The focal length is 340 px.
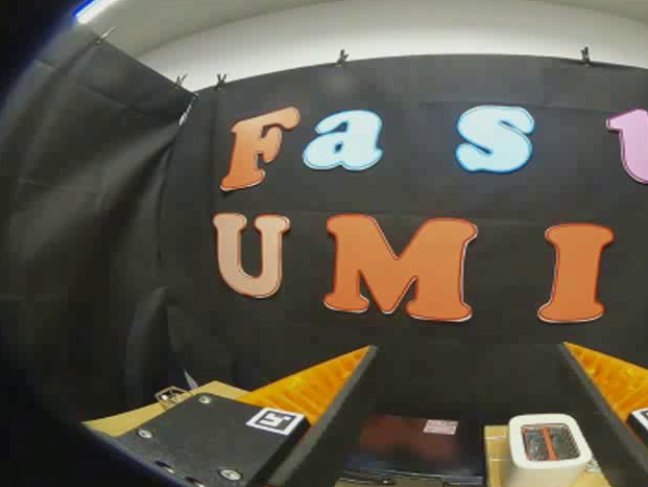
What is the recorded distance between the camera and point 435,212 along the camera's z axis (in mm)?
807

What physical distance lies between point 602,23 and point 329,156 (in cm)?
186.0

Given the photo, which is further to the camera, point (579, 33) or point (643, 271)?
point (579, 33)

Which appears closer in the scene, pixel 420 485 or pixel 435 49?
pixel 420 485

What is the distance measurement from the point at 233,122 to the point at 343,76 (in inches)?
17.44

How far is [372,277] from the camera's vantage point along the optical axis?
34.09 inches

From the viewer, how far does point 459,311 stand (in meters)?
0.762

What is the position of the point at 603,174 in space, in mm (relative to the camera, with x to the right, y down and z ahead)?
(675, -206, 620)

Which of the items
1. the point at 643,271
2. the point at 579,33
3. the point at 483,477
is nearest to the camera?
the point at 483,477

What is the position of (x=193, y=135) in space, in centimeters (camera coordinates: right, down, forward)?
(-56.3, -45.5, 123.7)

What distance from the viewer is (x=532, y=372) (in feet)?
2.199

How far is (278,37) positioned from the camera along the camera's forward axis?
1.742 metres

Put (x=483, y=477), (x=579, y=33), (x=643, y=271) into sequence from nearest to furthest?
1. (x=483, y=477)
2. (x=643, y=271)
3. (x=579, y=33)

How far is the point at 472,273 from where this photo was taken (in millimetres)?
754

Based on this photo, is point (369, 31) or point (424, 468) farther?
point (369, 31)

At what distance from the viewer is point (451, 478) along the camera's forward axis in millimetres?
386

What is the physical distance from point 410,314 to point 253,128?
0.848m

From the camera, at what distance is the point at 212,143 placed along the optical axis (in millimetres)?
1196

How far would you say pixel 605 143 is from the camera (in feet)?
2.033

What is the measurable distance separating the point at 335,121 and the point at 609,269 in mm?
891

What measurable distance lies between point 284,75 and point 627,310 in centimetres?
136.1

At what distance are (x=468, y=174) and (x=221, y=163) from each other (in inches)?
32.75

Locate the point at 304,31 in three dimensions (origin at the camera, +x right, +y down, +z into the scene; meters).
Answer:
(-0.271, -1.382, 1.679)
